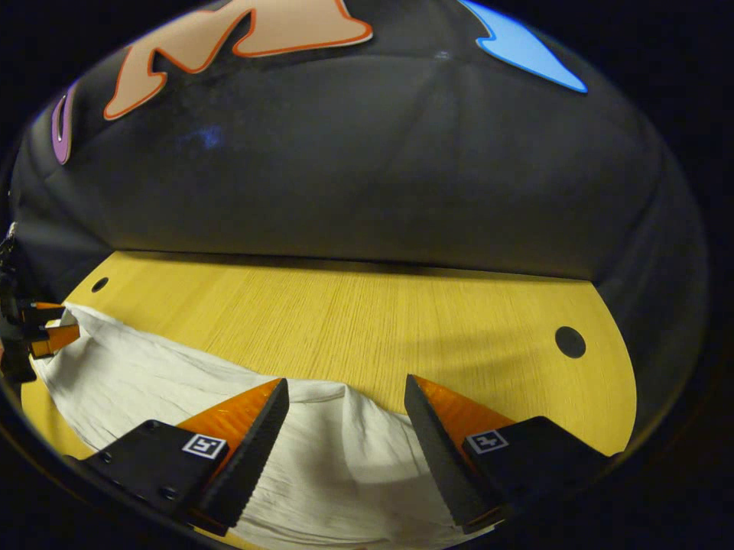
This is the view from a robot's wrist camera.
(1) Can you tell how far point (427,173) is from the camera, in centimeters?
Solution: Point (427,173) sits 20.1 centimeters from the camera.
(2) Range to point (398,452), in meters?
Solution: From where the picture was taken, point (398,452) is about 0.134 meters away.
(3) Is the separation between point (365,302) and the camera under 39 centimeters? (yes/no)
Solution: Yes
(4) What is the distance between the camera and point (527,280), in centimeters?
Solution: Looking through the camera, point (527,280) is about 29.8 centimeters away.
